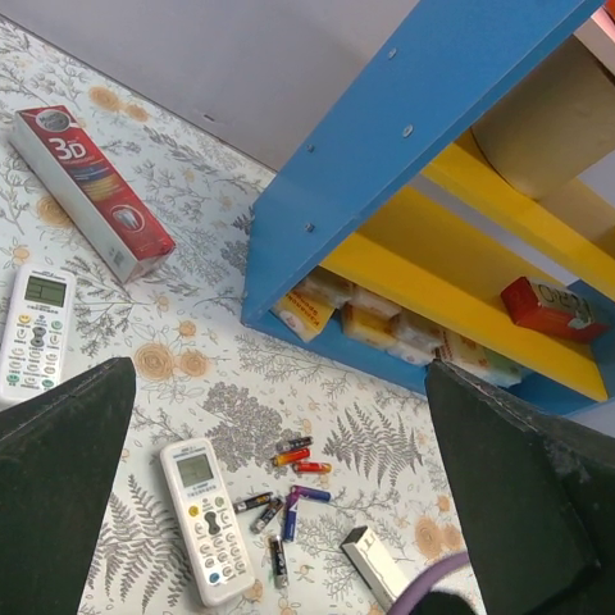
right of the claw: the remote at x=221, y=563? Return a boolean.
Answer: False
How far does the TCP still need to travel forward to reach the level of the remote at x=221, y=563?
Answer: Roughly 1.9 centimetres
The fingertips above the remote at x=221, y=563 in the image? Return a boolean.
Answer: True
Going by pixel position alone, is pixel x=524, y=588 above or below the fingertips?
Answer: Below
